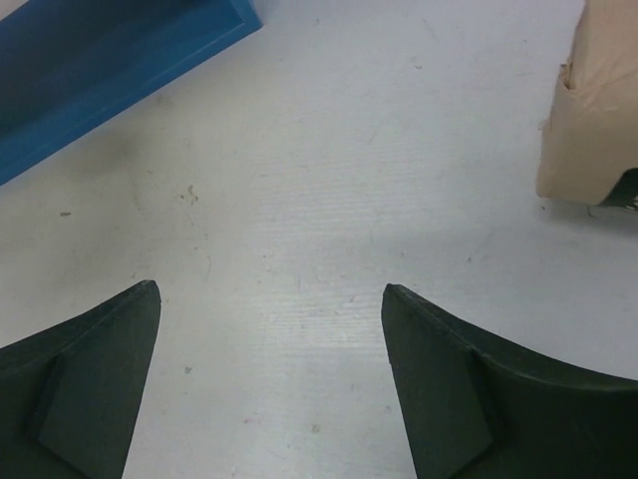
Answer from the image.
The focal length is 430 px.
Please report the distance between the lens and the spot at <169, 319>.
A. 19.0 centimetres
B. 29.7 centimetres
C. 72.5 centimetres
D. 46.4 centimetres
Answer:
B
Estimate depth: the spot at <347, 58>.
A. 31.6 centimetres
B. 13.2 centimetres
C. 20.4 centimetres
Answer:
A
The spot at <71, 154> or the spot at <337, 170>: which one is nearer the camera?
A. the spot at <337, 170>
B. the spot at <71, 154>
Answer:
A
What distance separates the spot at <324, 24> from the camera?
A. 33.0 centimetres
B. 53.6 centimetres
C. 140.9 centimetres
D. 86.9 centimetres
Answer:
A
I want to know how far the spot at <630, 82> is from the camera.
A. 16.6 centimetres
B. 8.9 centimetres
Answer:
A
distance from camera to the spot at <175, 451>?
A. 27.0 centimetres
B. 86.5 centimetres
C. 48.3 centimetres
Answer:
A
